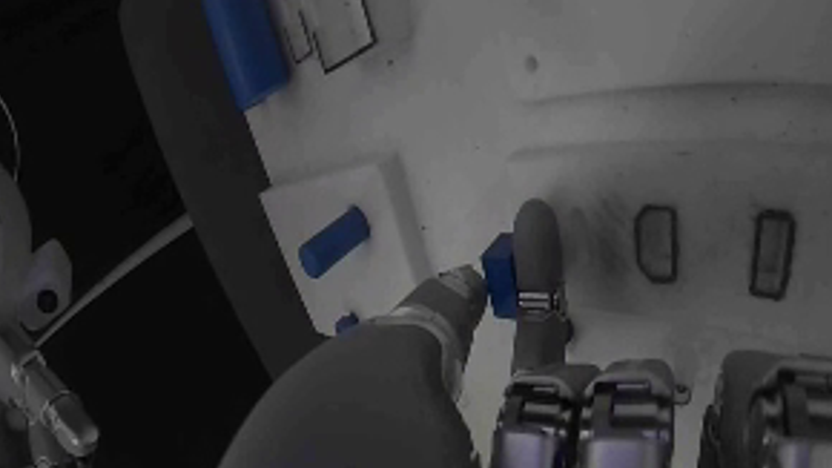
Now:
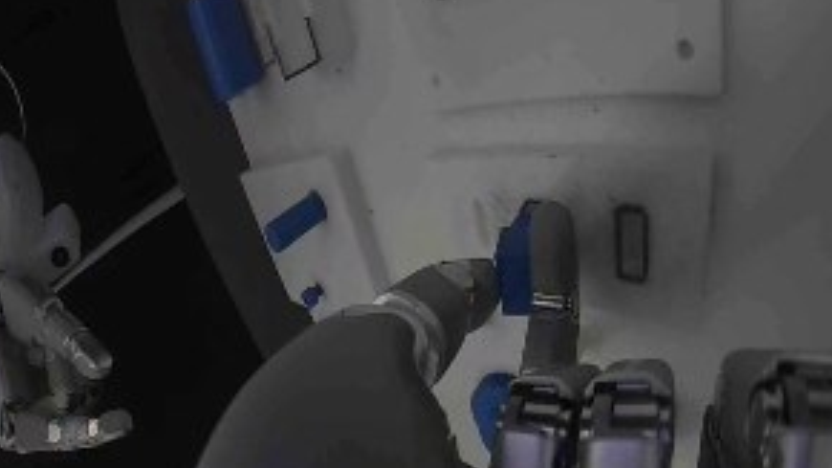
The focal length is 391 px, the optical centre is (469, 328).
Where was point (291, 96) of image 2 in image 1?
[327, 96]
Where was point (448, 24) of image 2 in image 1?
out of view
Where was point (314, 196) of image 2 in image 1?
[354, 213]
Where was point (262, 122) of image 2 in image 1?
[289, 130]
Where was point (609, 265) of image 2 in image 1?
[742, 279]
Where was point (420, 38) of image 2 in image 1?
[512, 12]
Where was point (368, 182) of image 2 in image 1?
[424, 194]
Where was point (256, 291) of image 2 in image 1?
[275, 324]
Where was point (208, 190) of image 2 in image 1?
[217, 218]
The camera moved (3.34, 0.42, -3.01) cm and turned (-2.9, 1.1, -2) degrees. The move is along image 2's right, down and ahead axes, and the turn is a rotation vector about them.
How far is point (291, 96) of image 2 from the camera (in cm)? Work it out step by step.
Match in image 1: (327, 96)
Lens distortion: too large to triangulate
Depth ≈ 21.3 cm
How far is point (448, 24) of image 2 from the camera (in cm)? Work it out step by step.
Match in image 1: out of view, so can't triangulate
Depth ≈ 12.4 cm
